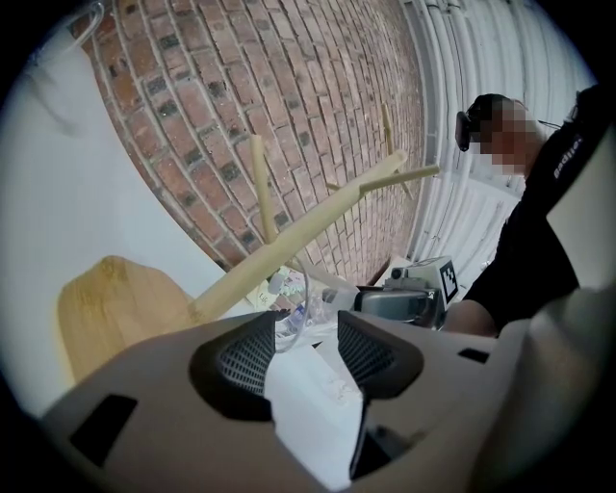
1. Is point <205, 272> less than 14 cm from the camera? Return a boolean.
false
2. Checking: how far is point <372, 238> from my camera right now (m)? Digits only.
0.964
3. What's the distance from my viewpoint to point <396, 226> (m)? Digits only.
1.230
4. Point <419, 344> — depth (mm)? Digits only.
35
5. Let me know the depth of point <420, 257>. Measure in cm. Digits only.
193.4
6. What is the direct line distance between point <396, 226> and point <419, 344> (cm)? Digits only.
144.9
